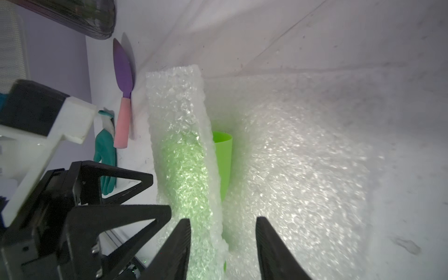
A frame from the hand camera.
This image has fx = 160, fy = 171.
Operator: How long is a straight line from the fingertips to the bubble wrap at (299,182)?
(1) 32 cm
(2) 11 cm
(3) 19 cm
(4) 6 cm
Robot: 2
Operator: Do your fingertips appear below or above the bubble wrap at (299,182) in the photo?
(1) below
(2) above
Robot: 1
